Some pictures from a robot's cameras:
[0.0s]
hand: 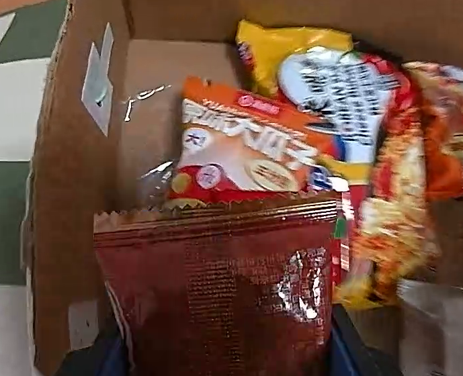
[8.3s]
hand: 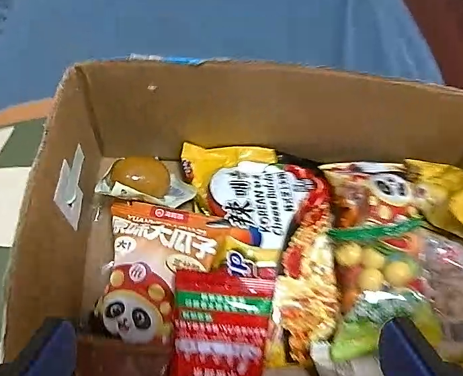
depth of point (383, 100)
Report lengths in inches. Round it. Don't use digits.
Eleven inches.
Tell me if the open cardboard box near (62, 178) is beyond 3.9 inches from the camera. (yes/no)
Yes.
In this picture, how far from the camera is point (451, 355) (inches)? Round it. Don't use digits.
Nine inches.
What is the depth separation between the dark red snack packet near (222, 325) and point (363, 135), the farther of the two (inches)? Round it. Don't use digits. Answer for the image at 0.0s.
Four inches.
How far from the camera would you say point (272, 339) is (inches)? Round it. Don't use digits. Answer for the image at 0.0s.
Four inches.
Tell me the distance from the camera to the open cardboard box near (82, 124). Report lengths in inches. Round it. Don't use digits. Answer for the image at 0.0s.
Six inches.
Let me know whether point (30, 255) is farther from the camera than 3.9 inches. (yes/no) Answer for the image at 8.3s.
Yes.
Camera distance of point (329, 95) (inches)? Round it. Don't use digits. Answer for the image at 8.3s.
Ten inches.
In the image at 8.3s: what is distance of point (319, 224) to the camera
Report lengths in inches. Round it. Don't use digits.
Eleven inches.
